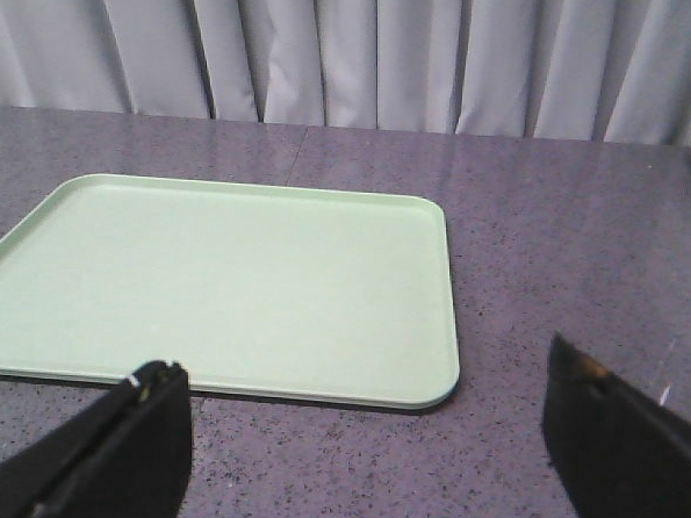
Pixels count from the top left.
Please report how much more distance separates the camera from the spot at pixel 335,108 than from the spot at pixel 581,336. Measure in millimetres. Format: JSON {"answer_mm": 325}
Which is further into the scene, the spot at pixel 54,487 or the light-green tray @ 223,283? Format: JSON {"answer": "light-green tray @ 223,283"}
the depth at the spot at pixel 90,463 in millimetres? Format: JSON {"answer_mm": 80}
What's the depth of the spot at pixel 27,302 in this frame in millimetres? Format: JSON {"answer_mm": 442}
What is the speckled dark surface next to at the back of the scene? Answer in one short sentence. The speckled surface is next to a grey curtain.
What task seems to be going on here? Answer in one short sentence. The task isn't clear, but the open gripper is held near an empty tray with nothing in its grasp.
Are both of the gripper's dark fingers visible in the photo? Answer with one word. Yes
